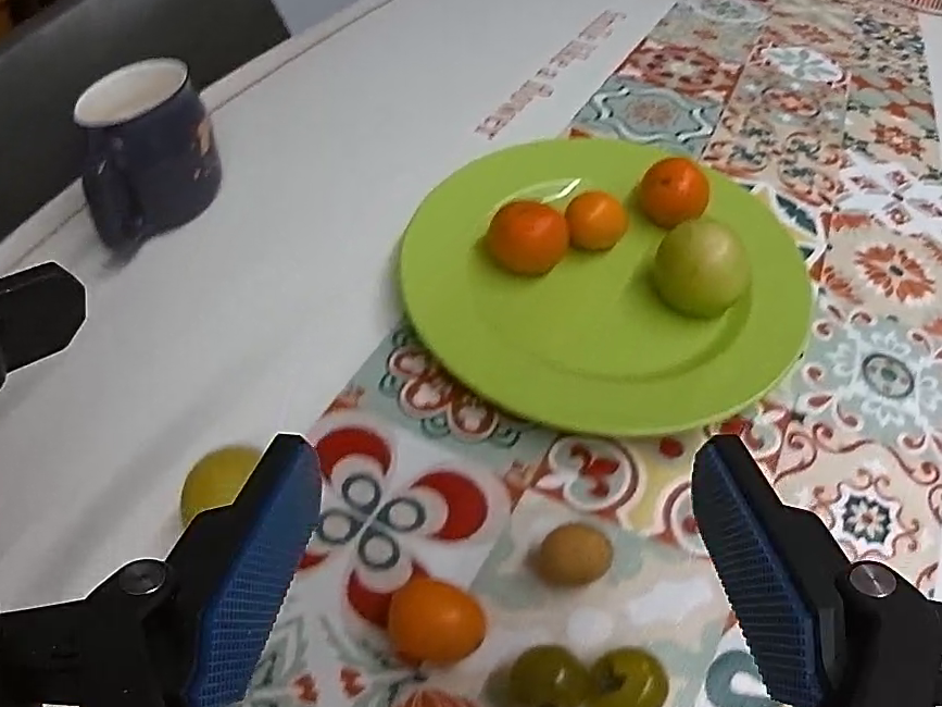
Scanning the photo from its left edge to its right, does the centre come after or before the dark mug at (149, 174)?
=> after
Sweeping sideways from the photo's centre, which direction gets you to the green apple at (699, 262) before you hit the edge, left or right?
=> right
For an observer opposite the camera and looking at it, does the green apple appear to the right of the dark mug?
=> no
